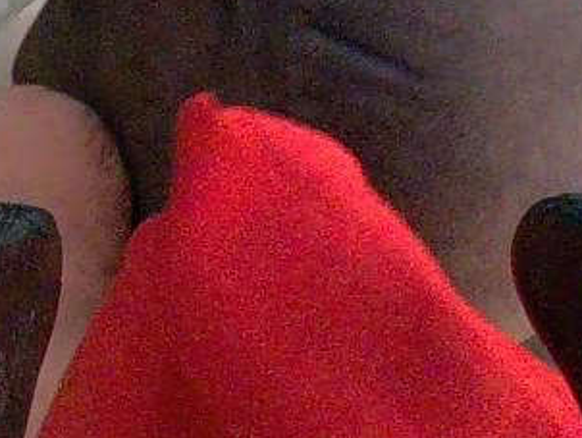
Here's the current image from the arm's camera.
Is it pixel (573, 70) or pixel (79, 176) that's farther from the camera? Pixel (79, 176)
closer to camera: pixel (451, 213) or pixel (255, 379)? Pixel (255, 379)
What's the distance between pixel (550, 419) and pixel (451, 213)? About 15.6 cm
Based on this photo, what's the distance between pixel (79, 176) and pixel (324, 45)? About 24.7 cm
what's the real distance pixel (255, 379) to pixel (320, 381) About 0.9 cm
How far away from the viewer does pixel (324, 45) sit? About 24.3 cm
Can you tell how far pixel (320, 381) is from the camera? About 10.8 cm
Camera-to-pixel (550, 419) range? About 10.6 cm
